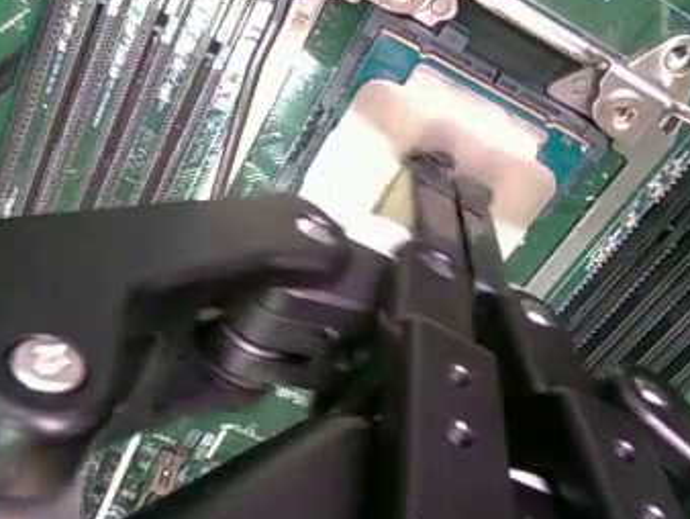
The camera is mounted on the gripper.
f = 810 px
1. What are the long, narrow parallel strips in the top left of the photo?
They look like memory slots on a circuit board.
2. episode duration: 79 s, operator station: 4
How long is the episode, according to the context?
79 s
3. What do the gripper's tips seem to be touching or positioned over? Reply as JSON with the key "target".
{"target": "the shiny metal top of the cpu"}
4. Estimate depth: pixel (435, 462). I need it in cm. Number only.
7.7
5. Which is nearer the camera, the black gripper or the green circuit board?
the black gripper
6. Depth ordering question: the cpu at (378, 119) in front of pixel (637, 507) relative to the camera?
No
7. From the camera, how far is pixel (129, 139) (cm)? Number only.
15.9
